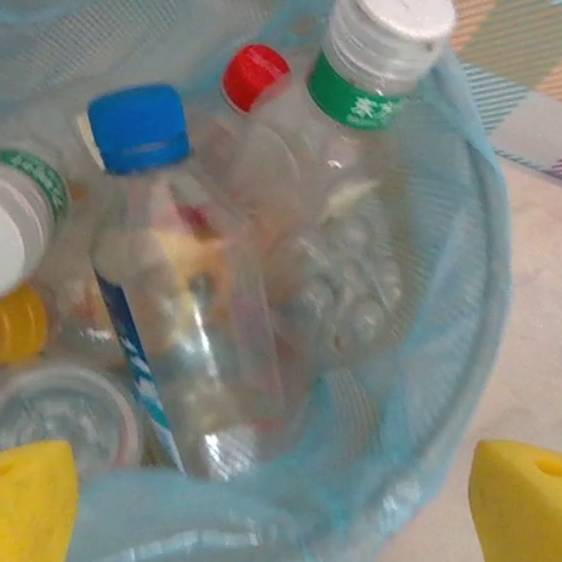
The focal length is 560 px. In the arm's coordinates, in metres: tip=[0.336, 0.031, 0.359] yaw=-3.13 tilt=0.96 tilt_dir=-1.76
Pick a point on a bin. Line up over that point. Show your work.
Bin: pixel (485, 242)
Where the gripper would land: (212, 495)
Gap right in the picture ≈ 0.096 m
Gap up in the picture ≈ 0.085 m
Picture right, in the arm's axes = (cos(yaw), sin(yaw)) = (cos(-3.13), sin(-3.13)) = (-1.000, -0.012)
Picture up, in the arm's axes = (-sin(yaw), cos(yaw)) = (0.012, -1.000)
Move = gap right × picture right + gap up × picture up = 0.096 × (-1.000, -0.012) + 0.085 × (0.012, -1.000) = (-0.095, -0.086) m
Target = tip + move = (0.336, 0.031) + (-0.095, -0.086) = (0.241, -0.055) m
Length of the move = √((-0.095)² + (-0.086)²) = 0.128 m
Already lined up (within 0.02 m)? 0.128 ≥ 0.02, so no
